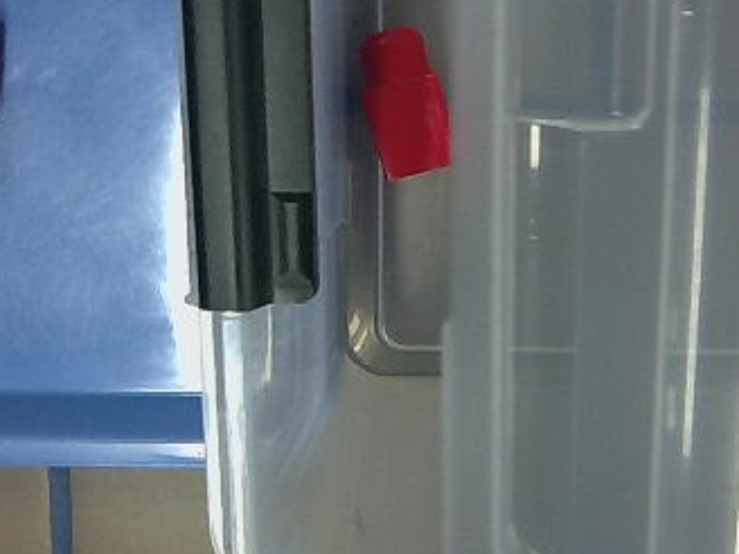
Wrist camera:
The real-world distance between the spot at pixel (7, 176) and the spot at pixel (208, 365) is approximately 208 millimetres.
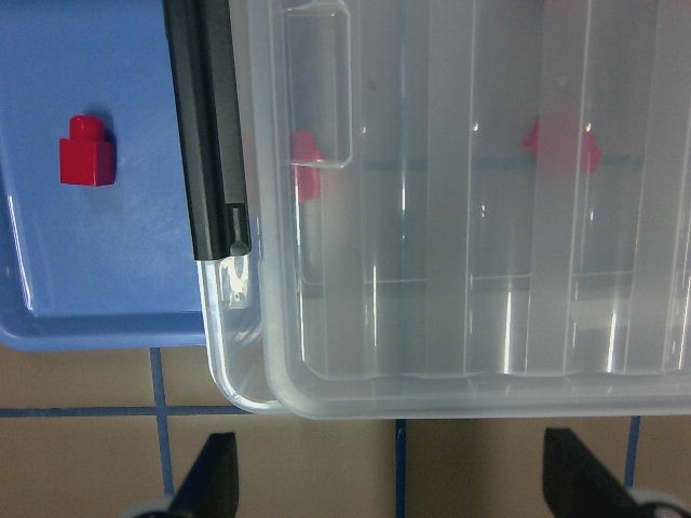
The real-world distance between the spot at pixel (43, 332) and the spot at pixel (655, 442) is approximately 612 millimetres.
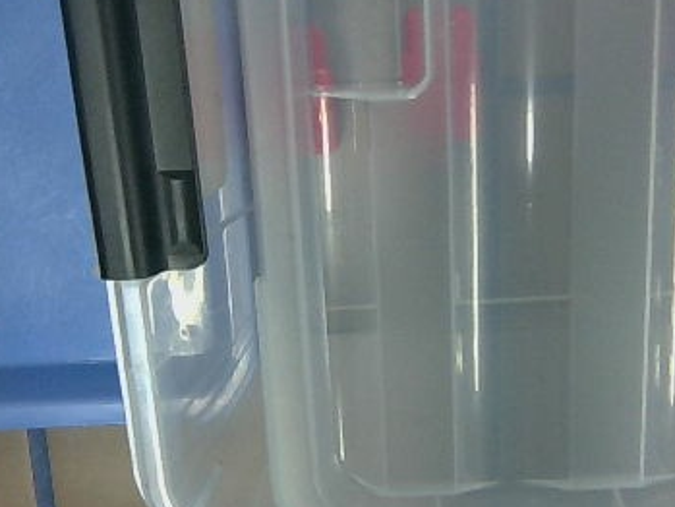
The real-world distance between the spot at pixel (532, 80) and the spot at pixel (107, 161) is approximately 230 millimetres.
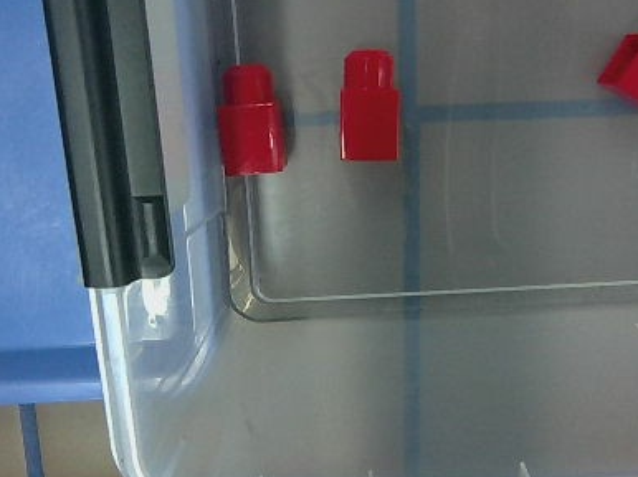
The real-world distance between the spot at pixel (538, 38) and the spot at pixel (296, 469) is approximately 266 millimetres.
